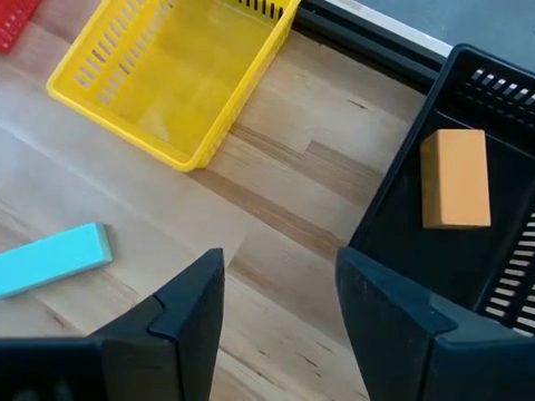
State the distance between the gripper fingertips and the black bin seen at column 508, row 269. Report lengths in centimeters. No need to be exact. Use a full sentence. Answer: The distance separating the black bin seen at column 508, row 269 from the fingertips is 20 centimeters.
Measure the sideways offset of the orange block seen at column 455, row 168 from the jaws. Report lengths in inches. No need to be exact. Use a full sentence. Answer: Laterally, the orange block seen at column 455, row 168 lies away from the gripper tips by 5 inches right.
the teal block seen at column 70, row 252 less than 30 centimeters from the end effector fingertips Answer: Yes
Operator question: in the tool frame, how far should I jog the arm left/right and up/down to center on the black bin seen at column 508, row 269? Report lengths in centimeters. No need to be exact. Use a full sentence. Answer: To center the black bin seen at column 508, row 269 on the tool axis, the gripper moves 16 centimeters right and 7 centimeters down.
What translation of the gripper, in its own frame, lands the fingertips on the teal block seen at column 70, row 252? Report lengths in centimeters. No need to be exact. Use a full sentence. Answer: The hand-frame displacement from the fingertips to the teal block seen at column 70, row 252 is 14 centimeters left, 7 centimeters down and 13 centimeters forward.
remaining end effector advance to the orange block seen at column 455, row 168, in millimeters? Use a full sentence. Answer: The gripper's remaining advance to be level with the orange block seen at column 455, row 168 is 119 millimeters.
